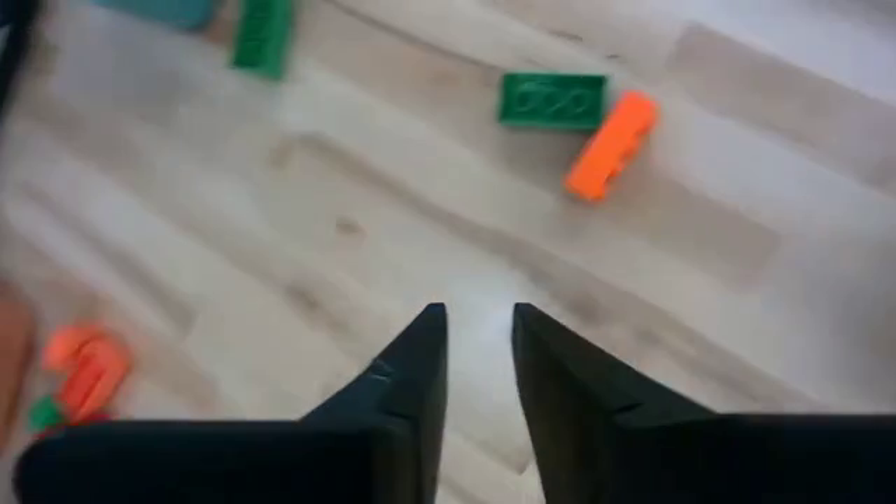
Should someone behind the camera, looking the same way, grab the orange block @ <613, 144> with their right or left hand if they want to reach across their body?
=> Left.
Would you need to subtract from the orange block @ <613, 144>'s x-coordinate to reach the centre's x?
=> Yes.
